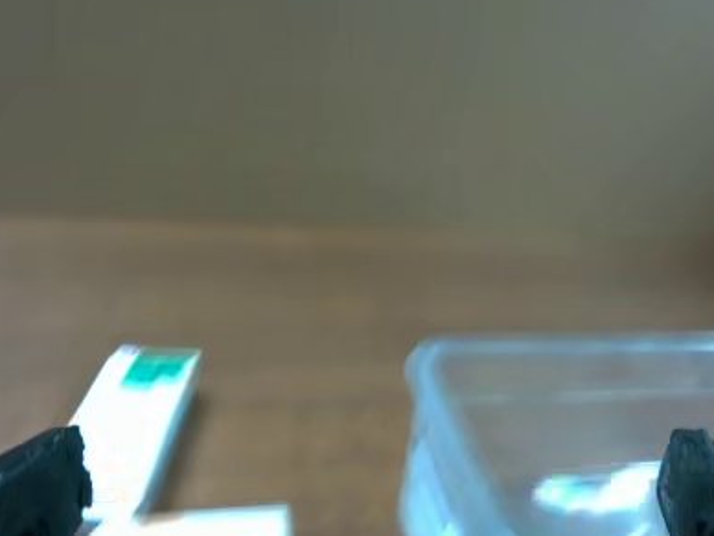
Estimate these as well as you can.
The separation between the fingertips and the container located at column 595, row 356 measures 25.7 centimeters.
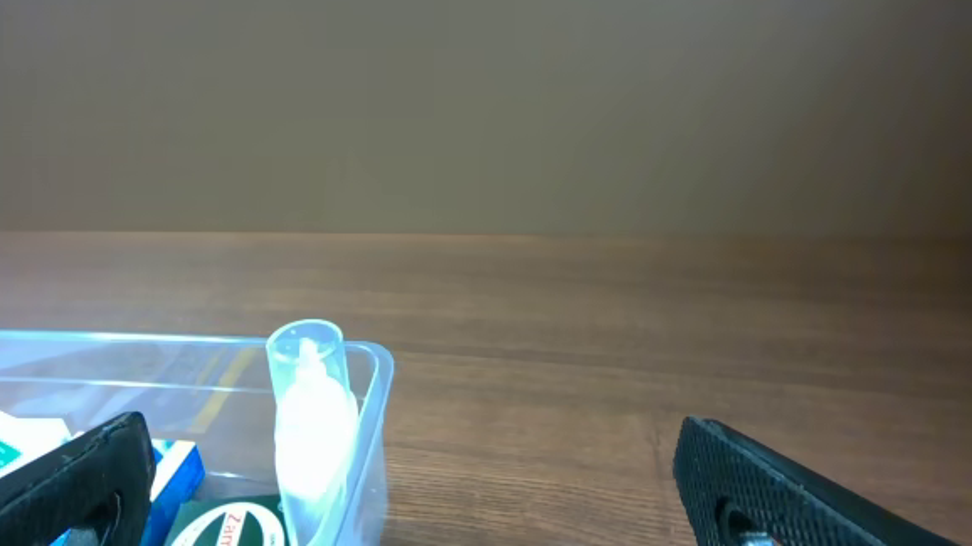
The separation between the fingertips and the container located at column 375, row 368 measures 17.4 centimeters.
